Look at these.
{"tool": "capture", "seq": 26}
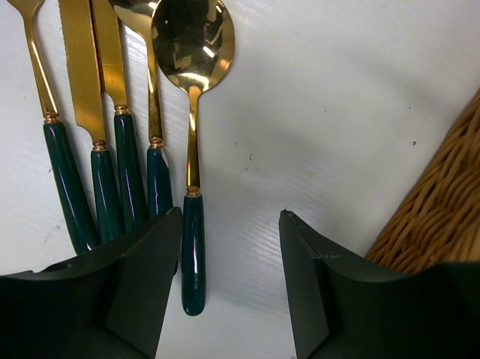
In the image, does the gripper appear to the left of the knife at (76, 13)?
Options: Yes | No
No
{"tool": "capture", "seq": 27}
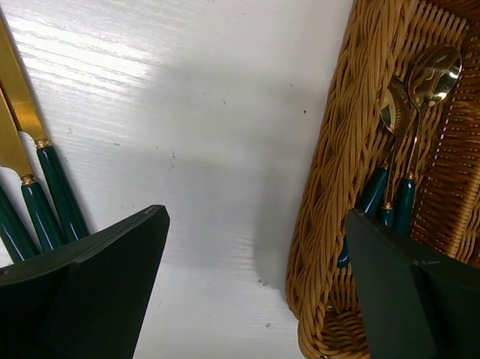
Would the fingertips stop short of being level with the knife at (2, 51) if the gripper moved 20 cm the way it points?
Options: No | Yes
No
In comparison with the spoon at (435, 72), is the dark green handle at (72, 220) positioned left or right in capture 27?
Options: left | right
left
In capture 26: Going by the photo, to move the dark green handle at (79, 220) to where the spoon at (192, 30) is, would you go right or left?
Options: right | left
right
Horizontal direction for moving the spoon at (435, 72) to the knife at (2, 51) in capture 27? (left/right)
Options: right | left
left
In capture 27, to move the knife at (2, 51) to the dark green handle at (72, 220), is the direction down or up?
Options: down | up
down
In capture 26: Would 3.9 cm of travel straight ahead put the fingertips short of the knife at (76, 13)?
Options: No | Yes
Yes
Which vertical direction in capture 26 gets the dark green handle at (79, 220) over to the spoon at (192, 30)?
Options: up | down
up
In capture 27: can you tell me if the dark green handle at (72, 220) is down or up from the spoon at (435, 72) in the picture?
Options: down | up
down
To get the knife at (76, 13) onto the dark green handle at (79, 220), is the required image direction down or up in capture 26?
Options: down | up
down
